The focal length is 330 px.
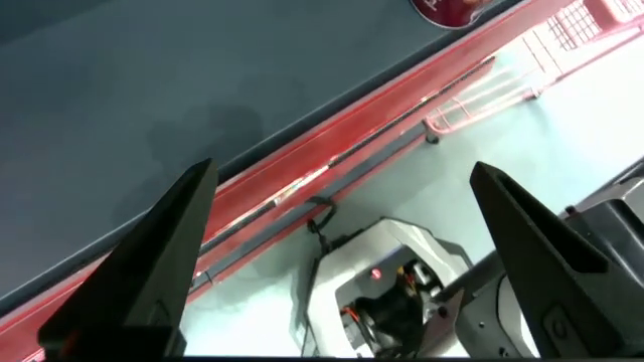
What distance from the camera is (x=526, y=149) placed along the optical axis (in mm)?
1391

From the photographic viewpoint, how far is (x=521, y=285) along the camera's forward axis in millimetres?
96

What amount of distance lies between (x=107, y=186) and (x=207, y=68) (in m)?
0.100

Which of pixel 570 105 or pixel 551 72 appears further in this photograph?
pixel 570 105

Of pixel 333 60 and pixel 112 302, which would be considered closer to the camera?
pixel 112 302

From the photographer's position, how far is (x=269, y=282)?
3.683 feet

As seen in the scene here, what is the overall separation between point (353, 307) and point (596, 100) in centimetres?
152.5

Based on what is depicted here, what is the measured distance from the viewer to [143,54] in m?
0.221

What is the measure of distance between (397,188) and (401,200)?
48 millimetres

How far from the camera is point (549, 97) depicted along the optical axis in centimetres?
146.5

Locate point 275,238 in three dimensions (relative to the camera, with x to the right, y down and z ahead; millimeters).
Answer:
(-153, 171, 1087)

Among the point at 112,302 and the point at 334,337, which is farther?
the point at 334,337

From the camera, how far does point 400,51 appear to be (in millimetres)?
253

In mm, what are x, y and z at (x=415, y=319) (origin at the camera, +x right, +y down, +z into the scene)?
(283, 402, 1001)

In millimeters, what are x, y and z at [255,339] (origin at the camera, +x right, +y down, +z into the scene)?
(-222, 507, 1094)

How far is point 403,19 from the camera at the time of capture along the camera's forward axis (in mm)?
260

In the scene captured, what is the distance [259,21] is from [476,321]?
1.109 feet

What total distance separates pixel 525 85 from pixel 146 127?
61.15 inches

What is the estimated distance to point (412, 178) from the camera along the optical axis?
49.66 inches

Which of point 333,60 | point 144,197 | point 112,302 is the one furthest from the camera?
point 333,60

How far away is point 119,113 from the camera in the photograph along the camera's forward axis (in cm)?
21.0

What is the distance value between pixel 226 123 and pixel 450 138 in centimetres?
125.9

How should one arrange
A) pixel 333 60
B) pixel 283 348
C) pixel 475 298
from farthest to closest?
1. pixel 283 348
2. pixel 475 298
3. pixel 333 60
